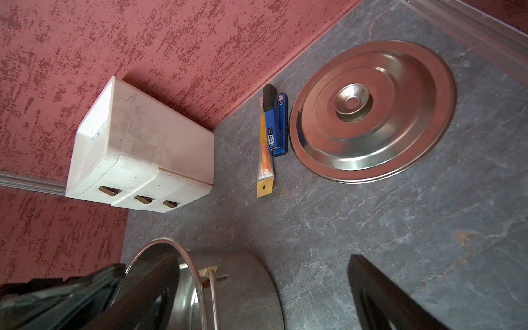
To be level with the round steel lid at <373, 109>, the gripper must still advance 251 mm.
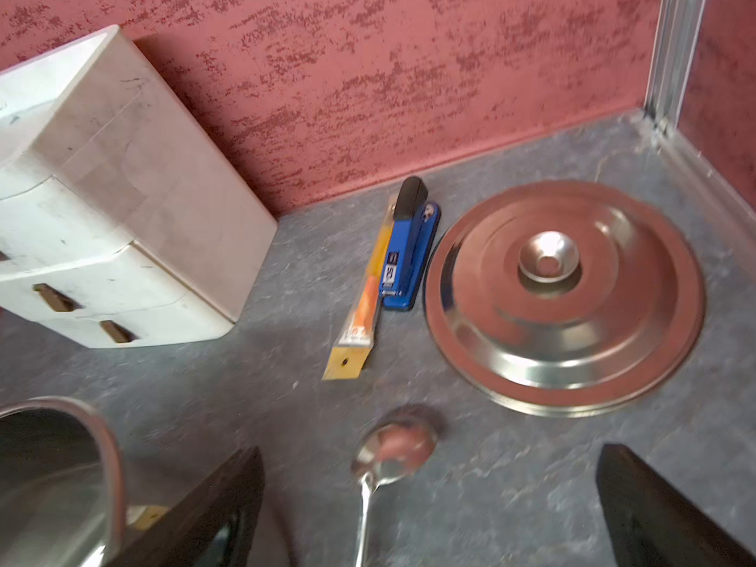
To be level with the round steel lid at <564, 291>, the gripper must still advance 231 mm.
